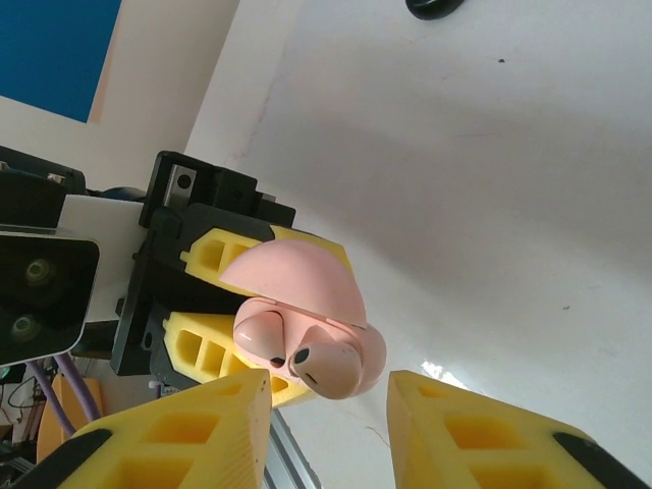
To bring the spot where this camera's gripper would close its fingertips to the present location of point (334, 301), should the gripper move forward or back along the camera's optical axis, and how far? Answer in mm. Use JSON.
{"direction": "forward", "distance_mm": 29}

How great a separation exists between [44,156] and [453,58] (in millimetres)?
587

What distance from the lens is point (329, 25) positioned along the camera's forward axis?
0.373 metres

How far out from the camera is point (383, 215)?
0.278 metres

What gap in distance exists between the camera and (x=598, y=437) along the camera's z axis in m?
0.164

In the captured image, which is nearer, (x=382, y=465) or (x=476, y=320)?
(x=476, y=320)

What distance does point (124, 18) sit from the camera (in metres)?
0.552

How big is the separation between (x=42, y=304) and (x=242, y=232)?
8.3 centimetres

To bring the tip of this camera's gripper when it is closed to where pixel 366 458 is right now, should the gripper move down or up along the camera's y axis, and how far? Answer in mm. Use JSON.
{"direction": "down", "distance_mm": 103}

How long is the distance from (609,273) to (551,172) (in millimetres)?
56

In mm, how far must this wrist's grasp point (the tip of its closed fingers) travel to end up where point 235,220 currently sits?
80

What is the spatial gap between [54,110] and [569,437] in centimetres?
68.4

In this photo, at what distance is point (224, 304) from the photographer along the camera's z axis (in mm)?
192

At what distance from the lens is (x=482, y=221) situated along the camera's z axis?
222 mm

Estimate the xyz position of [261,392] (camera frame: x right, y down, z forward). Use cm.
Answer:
(-1.3, 3.1, 8.1)

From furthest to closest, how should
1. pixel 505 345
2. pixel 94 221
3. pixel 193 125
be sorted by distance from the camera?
pixel 193 125
pixel 505 345
pixel 94 221

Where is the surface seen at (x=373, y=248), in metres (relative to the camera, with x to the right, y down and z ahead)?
(0.035, 0.004, 0.280)

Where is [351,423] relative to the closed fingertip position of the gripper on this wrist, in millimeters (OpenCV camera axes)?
(18, 87, 172)

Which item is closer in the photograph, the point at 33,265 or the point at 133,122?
the point at 33,265

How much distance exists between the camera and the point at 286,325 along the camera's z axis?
134 millimetres

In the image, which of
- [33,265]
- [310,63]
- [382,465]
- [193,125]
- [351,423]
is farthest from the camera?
[193,125]

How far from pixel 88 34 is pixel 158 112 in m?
0.133

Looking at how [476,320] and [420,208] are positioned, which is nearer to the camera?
[476,320]

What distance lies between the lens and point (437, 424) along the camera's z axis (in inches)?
2.59

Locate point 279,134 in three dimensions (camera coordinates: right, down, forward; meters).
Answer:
(-0.044, -0.110, 0.406)

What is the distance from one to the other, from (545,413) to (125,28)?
657 millimetres

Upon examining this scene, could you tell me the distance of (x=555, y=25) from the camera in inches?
8.23
